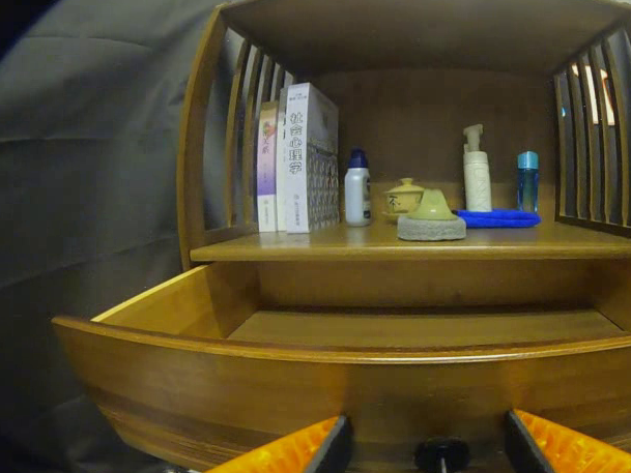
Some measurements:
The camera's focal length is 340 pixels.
1. What distance is the blue cap @ (x=357, y=158) from the camera at in cm?
51.6 cm
2. Please tell me the depth of the blue cloth @ (x=499, y=218) as seen from the camera. [cm]
43.4 cm
3. Guess how far the countertop @ (x=427, y=244) is from the lens. [cm]
30.7 cm
4. Which is closer to the camera if you compare the yellow pot @ (x=405, y=199) and the surface at (x=627, y=285)?
the surface at (x=627, y=285)
5. Checking: how far is the surface at (x=337, y=132) from my camera right now in cm?
60.1 cm
